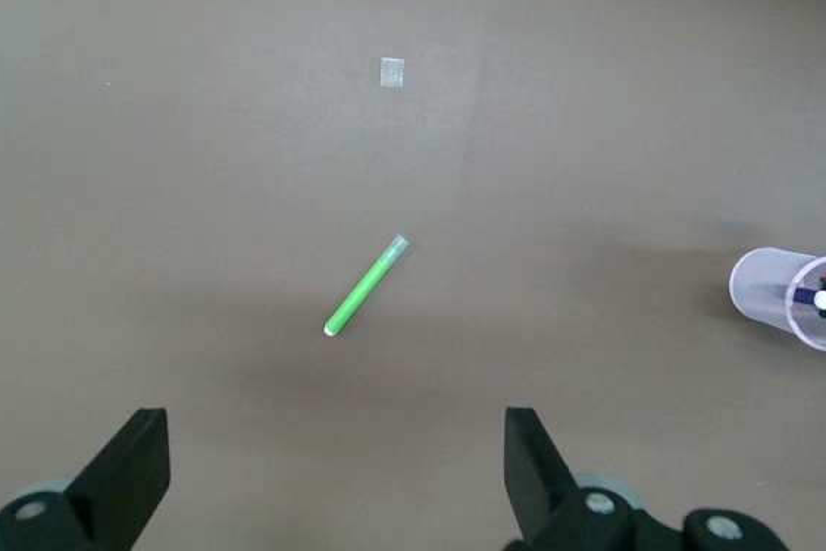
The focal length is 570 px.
### How much approach distance remains between the fingertips and the green pen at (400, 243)? A rough figure will do. Spell it out.
Forty-five centimetres

### Give me the side offset to the green pen, measured from the fingertips. A rough figure will do. Spell it out.
Right four centimetres

